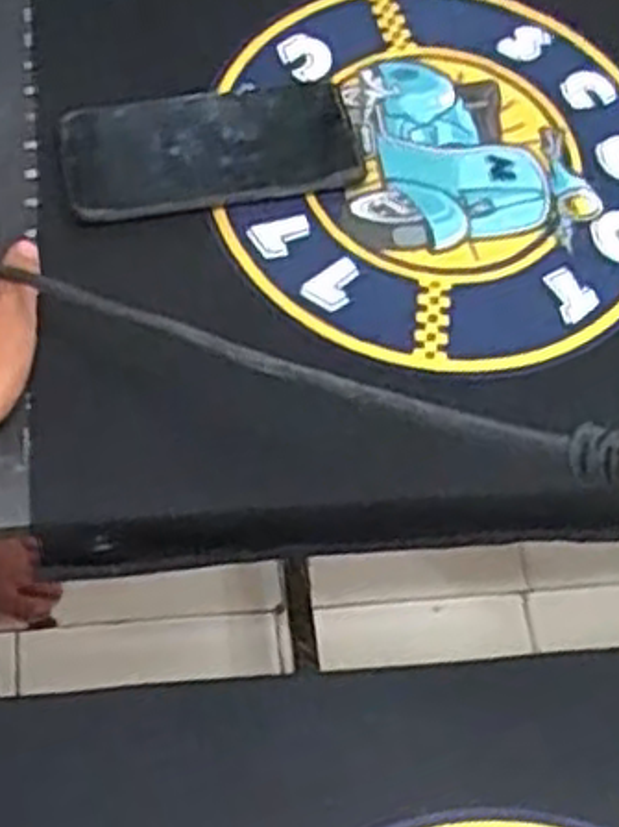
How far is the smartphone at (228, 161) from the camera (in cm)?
62.6
